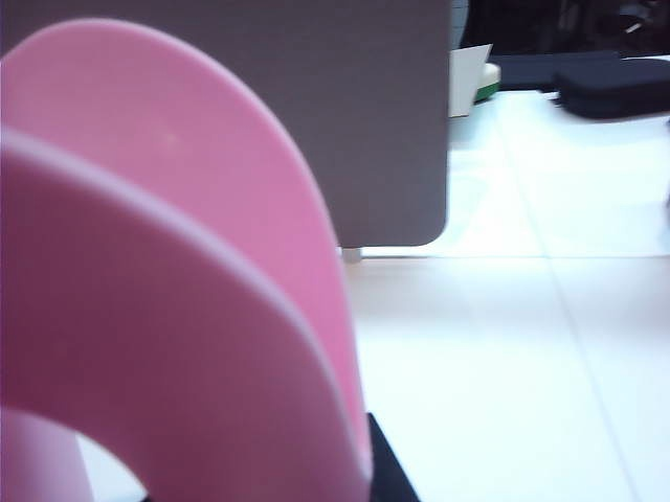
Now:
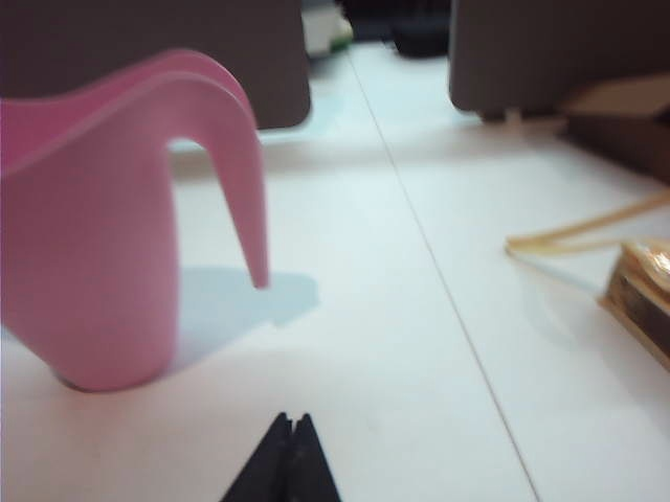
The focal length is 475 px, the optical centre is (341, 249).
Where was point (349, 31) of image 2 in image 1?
[496, 79]
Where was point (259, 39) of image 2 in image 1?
[381, 138]
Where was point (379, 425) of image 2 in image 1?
out of view
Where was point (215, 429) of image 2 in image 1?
out of view
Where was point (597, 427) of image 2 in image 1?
out of view
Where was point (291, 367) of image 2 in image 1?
out of view
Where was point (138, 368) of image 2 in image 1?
out of view
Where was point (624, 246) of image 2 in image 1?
out of view
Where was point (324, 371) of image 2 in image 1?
out of view
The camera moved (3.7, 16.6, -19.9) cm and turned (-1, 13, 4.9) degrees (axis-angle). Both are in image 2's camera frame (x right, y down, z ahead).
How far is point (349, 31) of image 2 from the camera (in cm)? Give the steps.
Same point in image 1: (496, 79)
Lens distortion: small
Without the rotation = (496, 79) rotated by (1, -13, -4.9) degrees = (369, 69)
Shift in y = 69 - 31 = 38 px
Pixels from centre = 69 - 249 = -180 px
Depth = (focal length * move down - pixels from centre * move ahead) / shift = (475 * 16.6 - (-180) * (-19.9)) / 38 = (7885 - 3582) / 38 = 4303 / 38 = 113.2 cm
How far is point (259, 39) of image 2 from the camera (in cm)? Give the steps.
Same point in image 1: (381, 138)
Lens distortion: small
Without the rotation = (381, 138) rotated by (1, -13, -4.9) degrees = (263, 130)
Shift in y = 130 - 39 = 91 px
Pixels from centre = 130 - 249 = -119 px
Depth = (focal length * move down - pixels from centre * move ahead) / shift = (475 * 16.6 - (-119) * (-19.9)) / 91 = (7885 - 2368.1) / 91 = 5516.9 / 91 = 60.6 cm
